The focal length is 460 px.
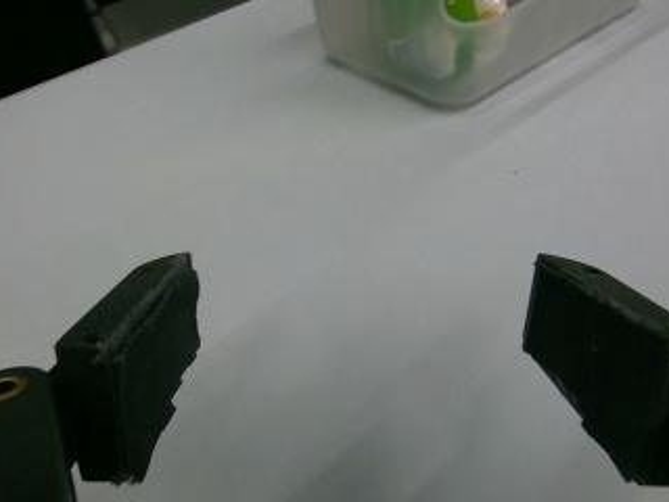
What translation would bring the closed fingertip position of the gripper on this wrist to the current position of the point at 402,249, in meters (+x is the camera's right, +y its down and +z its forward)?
(0.023, -0.008, 0.084)

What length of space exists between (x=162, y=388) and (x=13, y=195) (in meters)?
0.239

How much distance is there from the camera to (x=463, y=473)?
137 mm

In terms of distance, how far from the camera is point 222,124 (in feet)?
0.918

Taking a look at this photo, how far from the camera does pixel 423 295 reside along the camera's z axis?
0.182 metres

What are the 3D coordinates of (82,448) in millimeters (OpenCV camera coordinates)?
(-38, 30, 68)

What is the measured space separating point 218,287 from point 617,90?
0.249 meters

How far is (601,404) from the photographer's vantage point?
8.0 cm

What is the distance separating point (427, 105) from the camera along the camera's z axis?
270 millimetres

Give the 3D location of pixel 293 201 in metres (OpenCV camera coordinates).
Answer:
(-0.021, -0.024, 0.226)

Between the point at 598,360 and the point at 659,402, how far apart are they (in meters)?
0.012

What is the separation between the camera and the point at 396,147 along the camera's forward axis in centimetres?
24.7

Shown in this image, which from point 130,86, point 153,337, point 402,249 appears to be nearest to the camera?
point 153,337

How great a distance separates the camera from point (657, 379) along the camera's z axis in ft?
0.226

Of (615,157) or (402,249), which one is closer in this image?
(402,249)

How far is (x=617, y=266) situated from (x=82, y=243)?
0.240 m

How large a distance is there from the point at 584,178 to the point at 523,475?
14.4cm

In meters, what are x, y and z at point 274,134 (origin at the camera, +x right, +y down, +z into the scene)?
(-0.035, -0.068, 0.267)

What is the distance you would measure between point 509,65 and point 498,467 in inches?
8.49

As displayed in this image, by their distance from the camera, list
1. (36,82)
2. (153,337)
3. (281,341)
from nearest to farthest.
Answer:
(153,337), (281,341), (36,82)

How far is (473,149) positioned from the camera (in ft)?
0.788

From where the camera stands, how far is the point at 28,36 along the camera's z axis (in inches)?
44.82

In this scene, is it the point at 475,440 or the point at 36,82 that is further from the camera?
the point at 36,82

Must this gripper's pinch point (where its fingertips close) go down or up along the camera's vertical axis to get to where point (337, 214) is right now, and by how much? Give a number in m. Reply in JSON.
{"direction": "up", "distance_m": 0.025}

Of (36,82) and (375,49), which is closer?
(375,49)

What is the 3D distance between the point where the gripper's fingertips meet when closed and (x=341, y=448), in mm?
64

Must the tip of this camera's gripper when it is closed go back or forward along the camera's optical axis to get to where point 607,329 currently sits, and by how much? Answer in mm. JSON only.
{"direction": "back", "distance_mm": 36}
